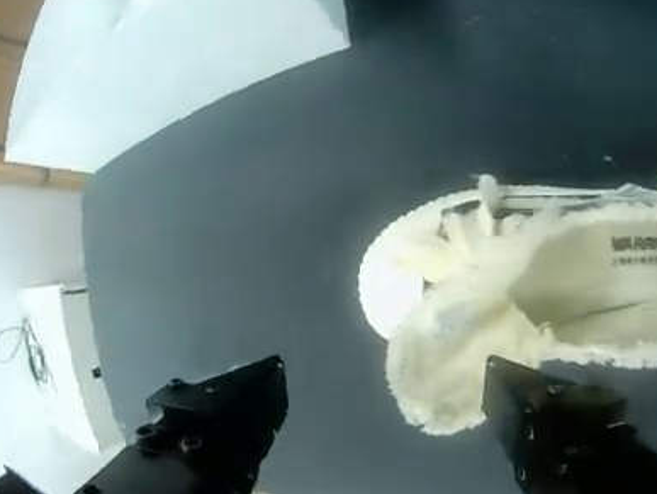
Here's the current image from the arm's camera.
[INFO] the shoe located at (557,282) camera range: 0.181 metres
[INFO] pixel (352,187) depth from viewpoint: 0.257 metres
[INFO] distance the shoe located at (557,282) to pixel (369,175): 0.147 metres
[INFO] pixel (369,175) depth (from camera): 0.252 metres
